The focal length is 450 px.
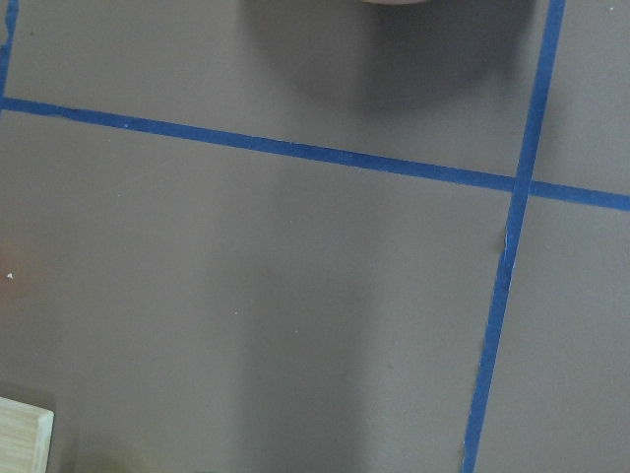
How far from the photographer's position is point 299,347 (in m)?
0.328

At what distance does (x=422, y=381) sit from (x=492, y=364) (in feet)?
0.160

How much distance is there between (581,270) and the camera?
30.2 centimetres

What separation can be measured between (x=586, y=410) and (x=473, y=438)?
0.076 m

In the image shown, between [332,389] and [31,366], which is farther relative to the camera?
[31,366]

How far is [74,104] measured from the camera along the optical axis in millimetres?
349

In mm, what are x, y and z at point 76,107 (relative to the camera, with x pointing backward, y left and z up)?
(-349, 184, 98)

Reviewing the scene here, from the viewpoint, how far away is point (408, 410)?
0.319m

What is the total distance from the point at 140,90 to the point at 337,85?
148 millimetres

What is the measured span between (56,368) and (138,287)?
0.093 meters

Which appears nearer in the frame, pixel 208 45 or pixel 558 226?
pixel 558 226

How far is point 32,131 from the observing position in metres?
0.354

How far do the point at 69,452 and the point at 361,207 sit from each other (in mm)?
295

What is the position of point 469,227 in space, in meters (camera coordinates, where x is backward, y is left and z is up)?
(-0.312, -0.105, 0.005)

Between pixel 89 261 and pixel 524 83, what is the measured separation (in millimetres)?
339

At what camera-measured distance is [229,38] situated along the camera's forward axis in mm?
332

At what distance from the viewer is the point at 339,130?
0.322 meters

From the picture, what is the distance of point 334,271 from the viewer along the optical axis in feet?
1.064

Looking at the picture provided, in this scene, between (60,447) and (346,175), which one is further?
(60,447)

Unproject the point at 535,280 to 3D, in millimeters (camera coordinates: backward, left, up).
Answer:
(-306, -148, -30)

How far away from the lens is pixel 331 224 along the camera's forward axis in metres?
0.324
